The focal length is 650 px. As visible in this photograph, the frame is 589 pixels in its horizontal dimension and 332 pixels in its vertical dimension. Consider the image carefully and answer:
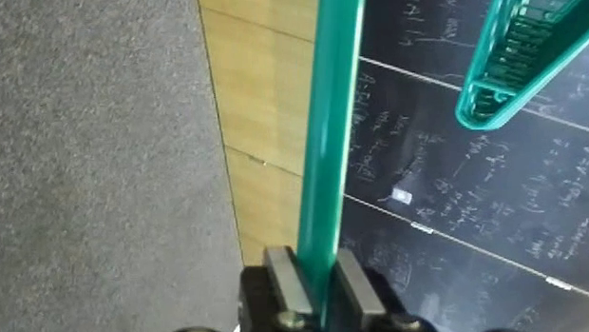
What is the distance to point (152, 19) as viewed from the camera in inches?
108.37

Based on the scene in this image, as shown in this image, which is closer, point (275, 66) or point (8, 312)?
point (8, 312)

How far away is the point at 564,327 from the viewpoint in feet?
12.51

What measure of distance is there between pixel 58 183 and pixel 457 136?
172.5cm

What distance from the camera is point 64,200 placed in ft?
8.53

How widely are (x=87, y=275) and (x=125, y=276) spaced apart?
0.41m

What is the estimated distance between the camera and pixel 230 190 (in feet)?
14.58

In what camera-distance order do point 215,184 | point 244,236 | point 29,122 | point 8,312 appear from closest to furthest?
1. point 29,122
2. point 8,312
3. point 215,184
4. point 244,236

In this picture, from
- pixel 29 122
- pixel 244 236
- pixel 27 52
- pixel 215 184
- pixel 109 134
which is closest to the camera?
pixel 27 52

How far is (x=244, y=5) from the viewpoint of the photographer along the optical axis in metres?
2.94

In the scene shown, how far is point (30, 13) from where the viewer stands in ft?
6.72

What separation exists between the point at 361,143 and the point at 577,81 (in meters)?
1.09

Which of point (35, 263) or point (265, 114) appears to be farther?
point (265, 114)

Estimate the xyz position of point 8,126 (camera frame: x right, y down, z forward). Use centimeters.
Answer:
(-98.5, -13.9, 213.1)

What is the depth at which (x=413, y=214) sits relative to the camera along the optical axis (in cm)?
364.5

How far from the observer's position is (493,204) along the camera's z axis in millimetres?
3275

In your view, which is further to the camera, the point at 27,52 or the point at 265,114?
the point at 265,114

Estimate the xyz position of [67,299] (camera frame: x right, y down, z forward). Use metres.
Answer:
(-1.063, 0.626, 2.909)

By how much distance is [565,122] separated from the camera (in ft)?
8.82

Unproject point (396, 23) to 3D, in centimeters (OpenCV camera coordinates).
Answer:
(37.8, -54.5, 266.1)

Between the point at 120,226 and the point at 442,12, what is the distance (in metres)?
1.74

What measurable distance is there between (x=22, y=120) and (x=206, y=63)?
1.36 m

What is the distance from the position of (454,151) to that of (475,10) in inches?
31.70
